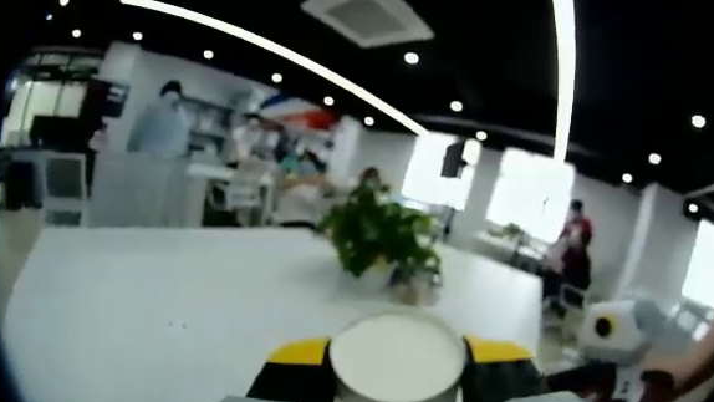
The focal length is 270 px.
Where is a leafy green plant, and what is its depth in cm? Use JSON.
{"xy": [370, 230], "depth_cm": 69.5}
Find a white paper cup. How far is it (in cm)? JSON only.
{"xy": [397, 362], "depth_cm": 8.8}
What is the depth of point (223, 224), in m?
2.422
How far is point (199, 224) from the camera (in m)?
2.222
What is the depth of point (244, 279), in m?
0.636
